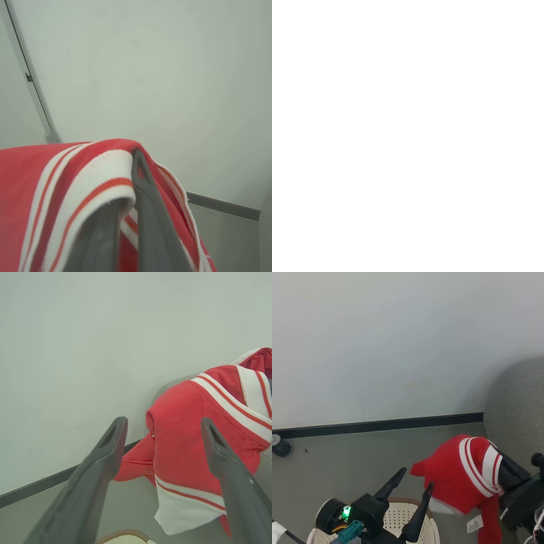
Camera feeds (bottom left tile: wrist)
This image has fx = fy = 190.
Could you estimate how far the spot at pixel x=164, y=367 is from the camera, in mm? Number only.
713
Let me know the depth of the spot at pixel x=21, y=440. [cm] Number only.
57.3
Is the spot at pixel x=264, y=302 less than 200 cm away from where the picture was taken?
Yes
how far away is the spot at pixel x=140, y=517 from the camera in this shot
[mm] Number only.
575
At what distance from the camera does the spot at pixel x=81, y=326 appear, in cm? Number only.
52.0
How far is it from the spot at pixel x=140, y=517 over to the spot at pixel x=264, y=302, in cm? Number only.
109.6
